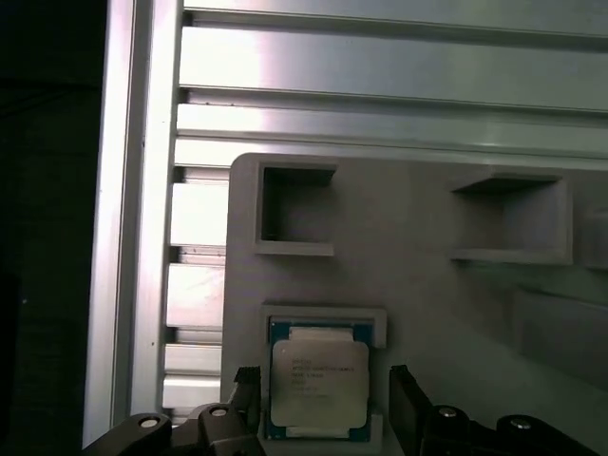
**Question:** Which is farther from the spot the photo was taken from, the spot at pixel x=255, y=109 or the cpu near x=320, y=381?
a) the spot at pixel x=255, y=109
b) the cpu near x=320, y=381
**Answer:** a

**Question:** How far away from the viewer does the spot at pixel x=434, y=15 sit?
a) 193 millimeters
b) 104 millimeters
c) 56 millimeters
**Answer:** a

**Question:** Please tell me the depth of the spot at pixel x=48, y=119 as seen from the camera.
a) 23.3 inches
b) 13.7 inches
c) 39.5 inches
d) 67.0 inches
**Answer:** c

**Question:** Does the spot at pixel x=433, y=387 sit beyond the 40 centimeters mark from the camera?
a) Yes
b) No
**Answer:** b

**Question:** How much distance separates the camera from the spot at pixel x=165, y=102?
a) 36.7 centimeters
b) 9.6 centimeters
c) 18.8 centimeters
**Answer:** c

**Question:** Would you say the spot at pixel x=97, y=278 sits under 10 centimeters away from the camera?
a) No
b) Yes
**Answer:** a

